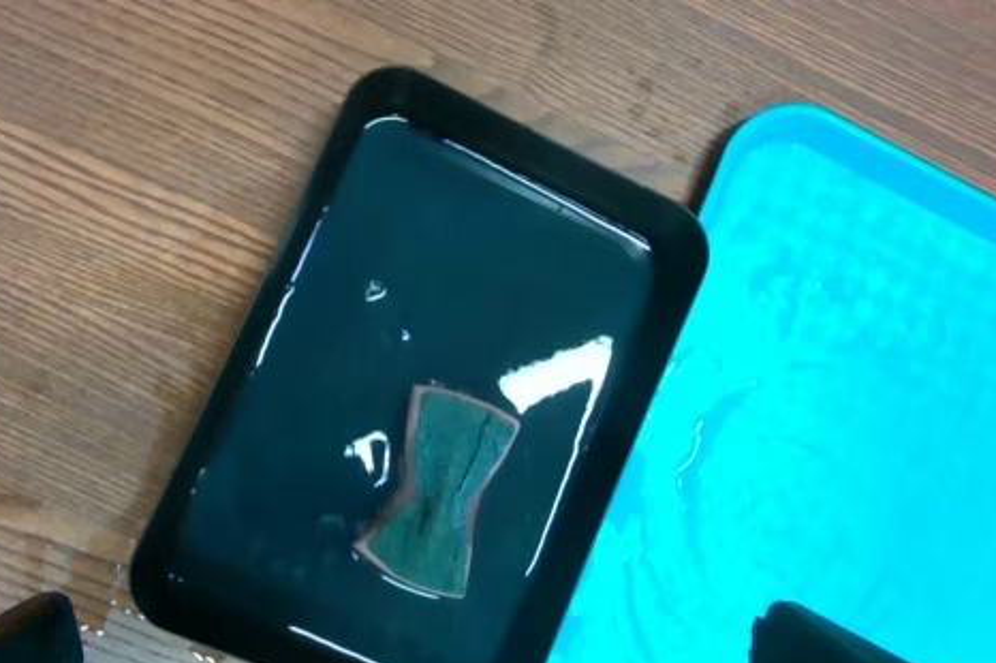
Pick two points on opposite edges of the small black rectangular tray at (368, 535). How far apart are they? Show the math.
Physical size ≈ 19.4 cm
Opposite edges: (241, 330), (613, 483)
Size in pixels = √((613 - 241)² + (483 - 330)²) = 402 px
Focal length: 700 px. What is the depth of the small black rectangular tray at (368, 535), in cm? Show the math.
Depth = focal length · physical size / size in pixels = 700 · 19.4 / 402 = 33.8 cm
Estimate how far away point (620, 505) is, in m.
0.362
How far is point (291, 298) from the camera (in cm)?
34.0
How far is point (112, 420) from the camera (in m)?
0.331
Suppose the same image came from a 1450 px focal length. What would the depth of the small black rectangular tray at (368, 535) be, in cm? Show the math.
Depth = focal length · physical size / size in pixels = 1450 · 19.4 / 402 = 70.0 cm
